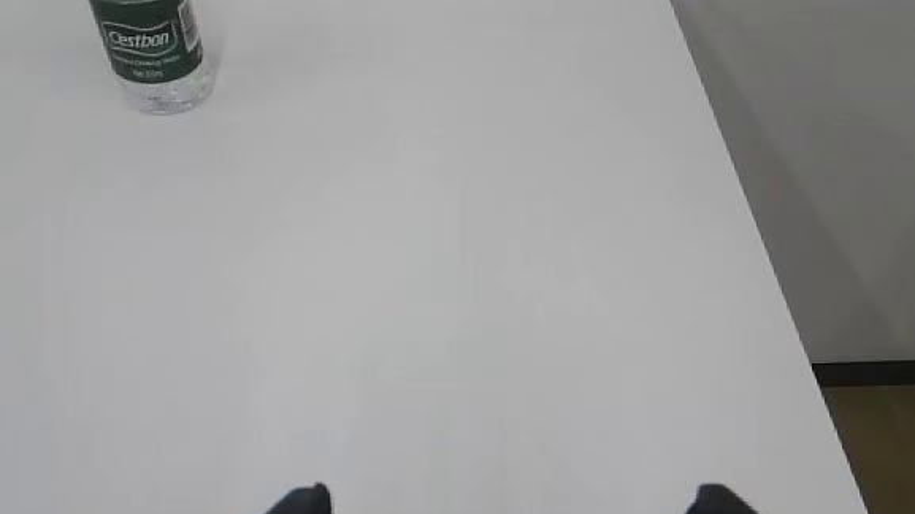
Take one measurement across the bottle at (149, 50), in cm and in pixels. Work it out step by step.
Actual span ~ 5.4 cm
Endpoints: (112, 62), (198, 36)
Apparent span = sqrt((198 - 112)**2 + (62 - 36)**2) = 90 px
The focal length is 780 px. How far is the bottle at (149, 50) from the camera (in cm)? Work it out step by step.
Depth = focal length * actual span / apparent span = 780 * 5.4 / 90 = 46.8 cm
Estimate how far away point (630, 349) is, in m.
0.426
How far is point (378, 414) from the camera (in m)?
0.388
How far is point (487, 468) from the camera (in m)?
0.376
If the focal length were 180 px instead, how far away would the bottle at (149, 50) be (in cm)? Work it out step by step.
Depth = focal length * actual span / apparent span = 180 * 5.4 / 90 = 10.8 cm
